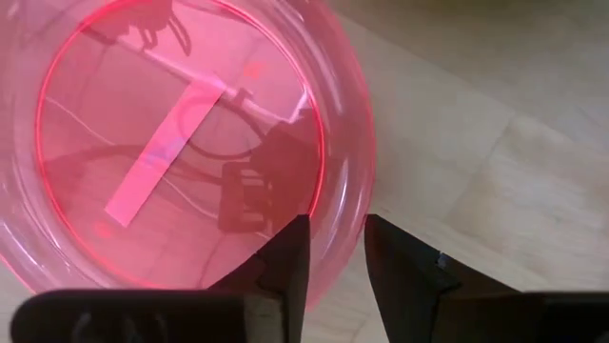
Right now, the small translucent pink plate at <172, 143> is 69mm from the gripper tips.
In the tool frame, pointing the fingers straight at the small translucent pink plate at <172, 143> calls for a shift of 62mm to the left and 25mm up.
